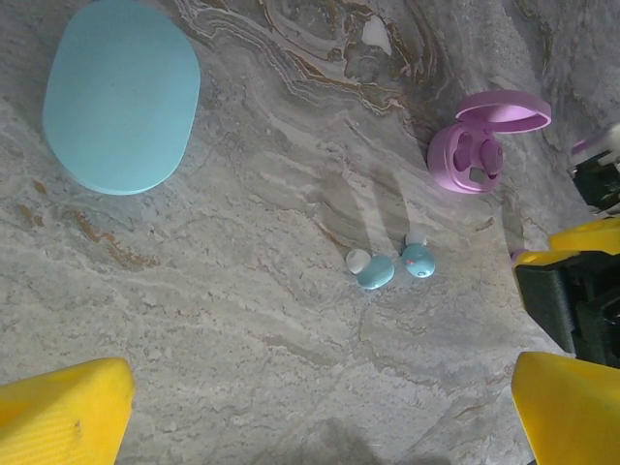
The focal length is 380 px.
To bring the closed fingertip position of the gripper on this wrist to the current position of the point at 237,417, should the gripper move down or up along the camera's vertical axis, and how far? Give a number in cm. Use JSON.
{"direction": "down", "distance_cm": 4.5}

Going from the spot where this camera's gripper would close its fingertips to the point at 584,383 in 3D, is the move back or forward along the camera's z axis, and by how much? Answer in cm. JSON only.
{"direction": "back", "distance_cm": 2.1}

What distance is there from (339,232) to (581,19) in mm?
345

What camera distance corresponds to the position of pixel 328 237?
0.19 metres

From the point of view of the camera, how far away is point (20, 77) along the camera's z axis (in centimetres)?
11.9

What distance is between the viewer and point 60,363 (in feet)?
0.42

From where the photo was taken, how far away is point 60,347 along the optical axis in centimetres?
12.7

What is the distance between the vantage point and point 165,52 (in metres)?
0.12

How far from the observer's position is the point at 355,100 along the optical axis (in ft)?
0.65

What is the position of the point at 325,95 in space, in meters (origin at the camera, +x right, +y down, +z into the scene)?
(0.006, -0.068, 0.187)

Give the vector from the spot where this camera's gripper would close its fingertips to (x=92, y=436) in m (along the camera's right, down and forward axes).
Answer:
(-0.048, 0.008, -0.014)

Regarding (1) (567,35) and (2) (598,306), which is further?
(1) (567,35)

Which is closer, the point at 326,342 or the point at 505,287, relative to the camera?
the point at 326,342

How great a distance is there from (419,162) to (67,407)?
206 mm

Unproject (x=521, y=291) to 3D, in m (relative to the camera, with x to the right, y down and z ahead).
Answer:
(0.131, 0.037, 0.240)

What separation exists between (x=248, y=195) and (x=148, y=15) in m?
0.07

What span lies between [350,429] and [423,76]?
0.679 feet

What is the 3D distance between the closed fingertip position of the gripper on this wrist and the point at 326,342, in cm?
10.1

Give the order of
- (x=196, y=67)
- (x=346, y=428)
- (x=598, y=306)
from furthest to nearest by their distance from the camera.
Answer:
(x=346, y=428), (x=598, y=306), (x=196, y=67)

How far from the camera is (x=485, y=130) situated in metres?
0.24

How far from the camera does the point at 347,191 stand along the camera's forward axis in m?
0.20

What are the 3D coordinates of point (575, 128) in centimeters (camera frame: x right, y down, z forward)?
(24.4, -9.8, 35.1)

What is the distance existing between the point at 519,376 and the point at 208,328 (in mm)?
114

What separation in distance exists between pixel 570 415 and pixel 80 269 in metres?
0.14

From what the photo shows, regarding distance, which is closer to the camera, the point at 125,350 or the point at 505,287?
the point at 125,350

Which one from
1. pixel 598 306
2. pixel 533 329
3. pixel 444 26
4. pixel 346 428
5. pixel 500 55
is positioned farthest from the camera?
pixel 533 329

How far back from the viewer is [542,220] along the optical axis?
31.8cm
